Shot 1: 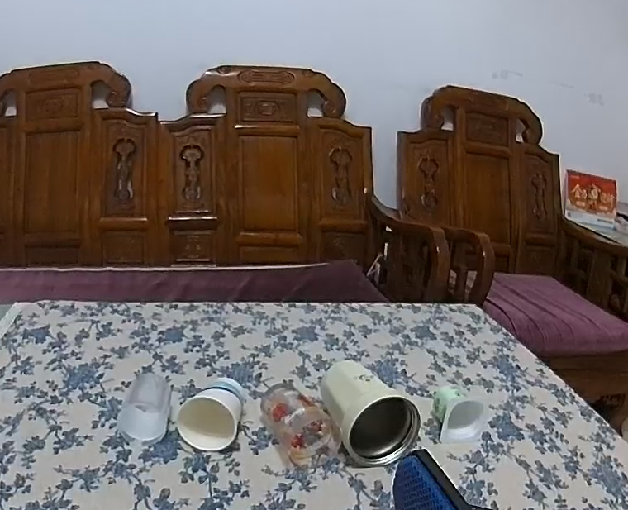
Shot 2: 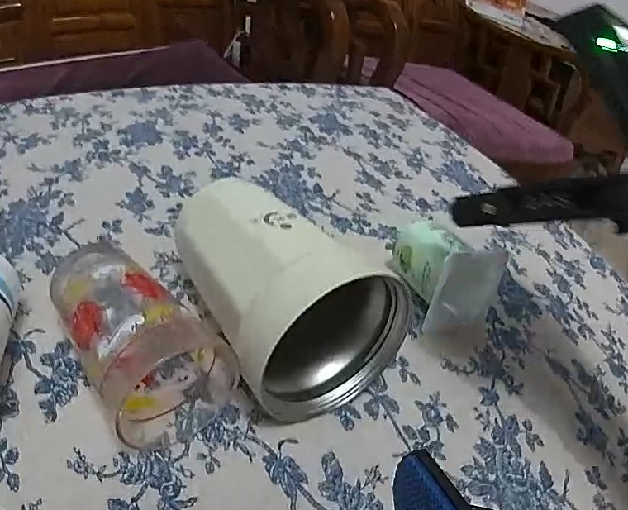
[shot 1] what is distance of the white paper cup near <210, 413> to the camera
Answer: 1.8 feet
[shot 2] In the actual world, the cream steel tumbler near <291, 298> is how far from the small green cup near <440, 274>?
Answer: 0.5 feet
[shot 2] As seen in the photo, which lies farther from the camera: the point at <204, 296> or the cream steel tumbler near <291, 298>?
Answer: the point at <204, 296>
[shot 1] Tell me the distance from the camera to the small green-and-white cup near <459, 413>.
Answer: 2.1 feet
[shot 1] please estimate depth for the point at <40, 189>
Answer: 4.9 feet
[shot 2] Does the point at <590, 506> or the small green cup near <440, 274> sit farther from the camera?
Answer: the small green cup near <440, 274>
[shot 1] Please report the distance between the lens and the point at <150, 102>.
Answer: 5.2 feet
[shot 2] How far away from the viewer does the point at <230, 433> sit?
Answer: 0.8 feet
